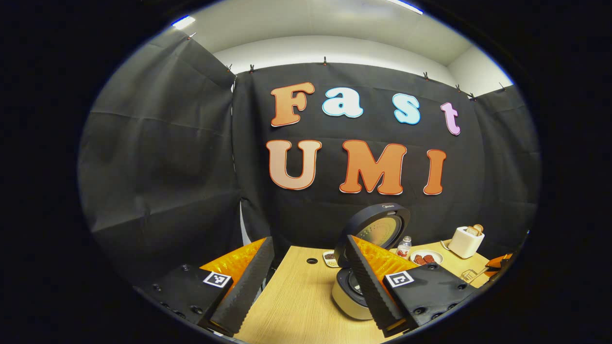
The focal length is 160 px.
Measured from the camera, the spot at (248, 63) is 34.2in away.
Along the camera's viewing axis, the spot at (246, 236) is 36.1in out.
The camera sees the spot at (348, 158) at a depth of 30.4in.
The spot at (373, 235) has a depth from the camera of 14.7in.
